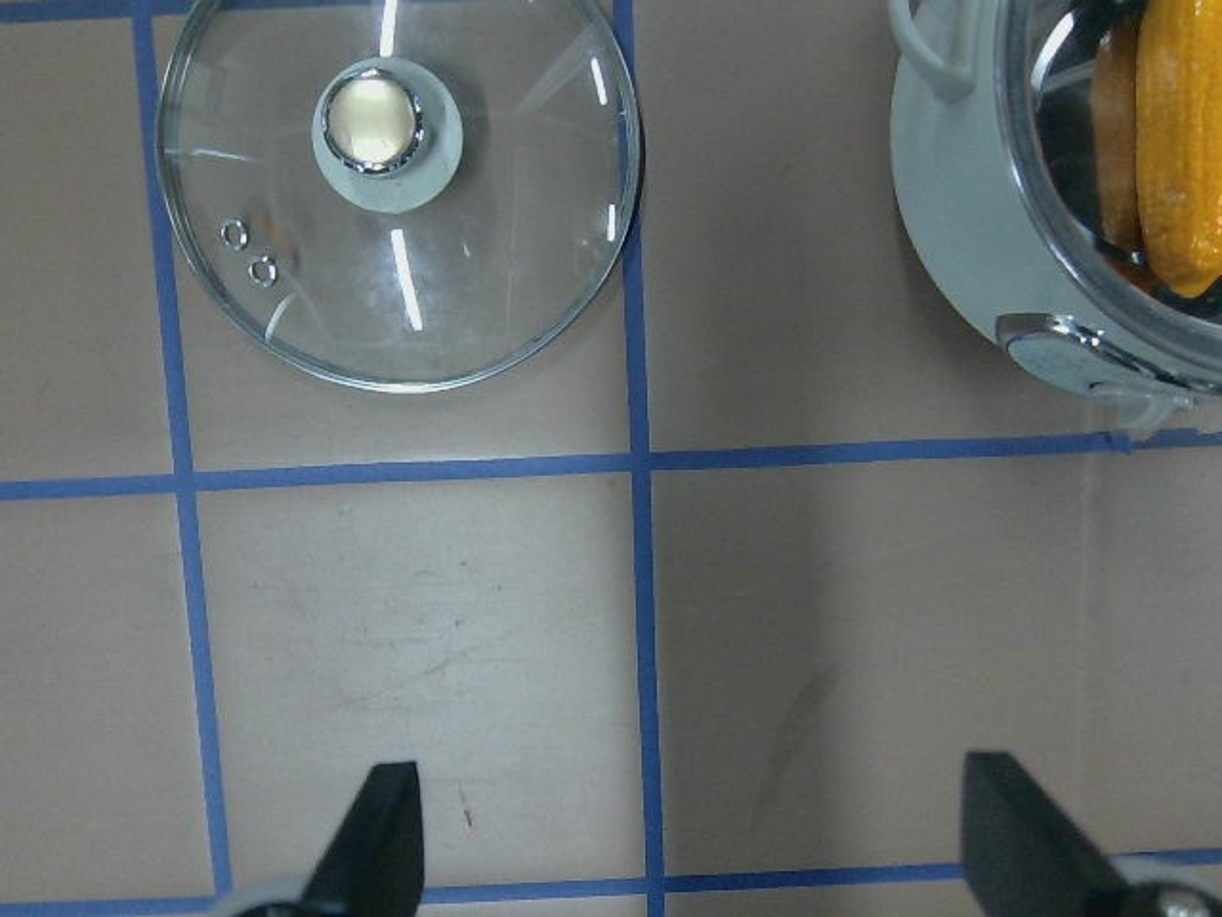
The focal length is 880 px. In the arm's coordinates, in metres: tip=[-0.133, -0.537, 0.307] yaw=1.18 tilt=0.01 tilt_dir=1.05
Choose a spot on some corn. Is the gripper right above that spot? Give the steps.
Corn: at (1180, 29)
Where the gripper would land: (636, 507)
Gap right in the picture ~ 0.228 m
Gap up in the picture ~ 0.213 m
Picture right, in the arm's axes = (cos(yaw), sin(yaw)) = (cos(1.18), sin(1.18)) = (0.381, 0.925)
Picture up, in the arm's axes = (-sin(yaw), cos(yaw)) = (-0.925, 0.381)
Move = gap right * picture right + gap up * picture up = 0.228 * (0.381, 0.925) + 0.213 * (-0.925, 0.381) = (-0.110, 0.292) m
New position = tip + move = (-0.133, -0.537) + (-0.110, 0.292) = (-0.243, -0.245) m
Distance to move = sqrt((-0.110)**2 + 0.292**2) = 0.312 m
Lined up (within 0.02 m)? 0.312 >= 0.02, so no
